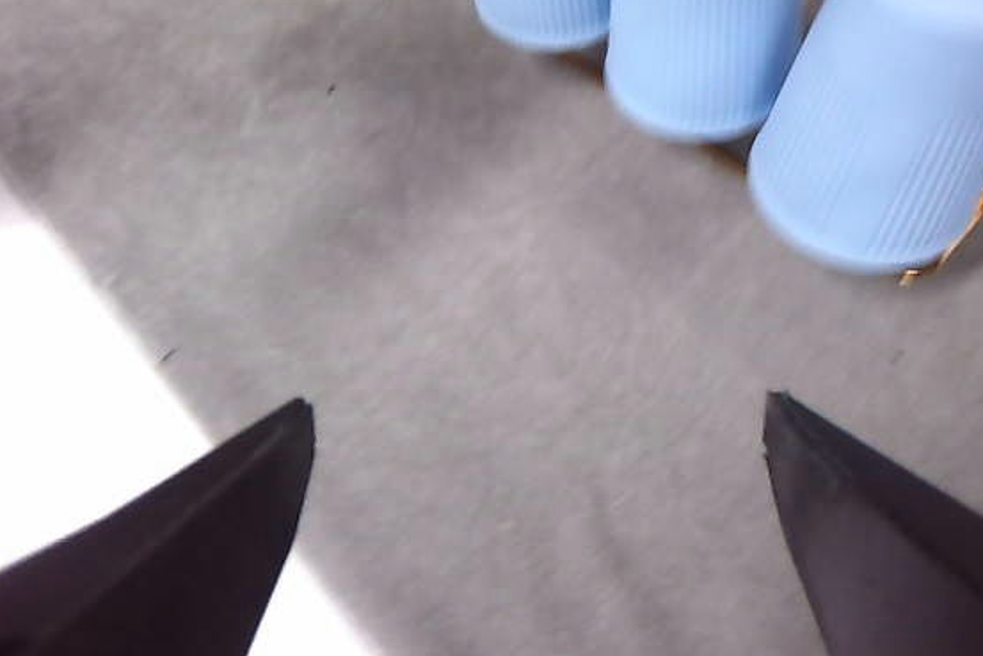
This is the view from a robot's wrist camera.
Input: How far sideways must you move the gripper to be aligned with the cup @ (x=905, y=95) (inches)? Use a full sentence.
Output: The left-right offset of the cup @ (x=905, y=95) with respect to the end effector is 4.0 in right.
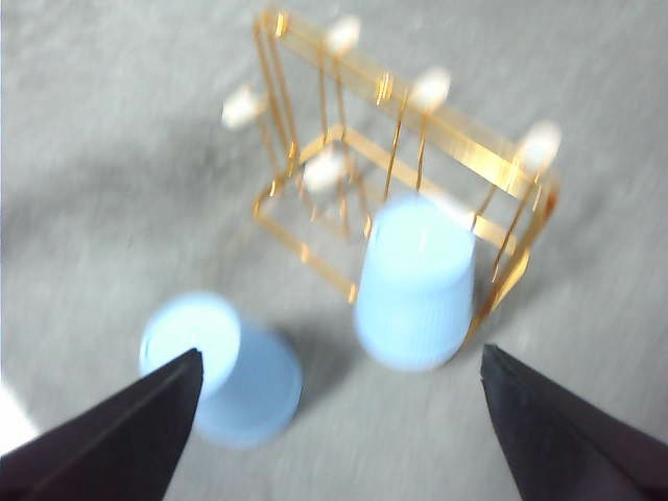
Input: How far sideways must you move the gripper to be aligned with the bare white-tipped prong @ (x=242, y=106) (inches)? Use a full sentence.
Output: The left-right offset of the bare white-tipped prong @ (x=242, y=106) with respect to the end effector is 2.6 in left.
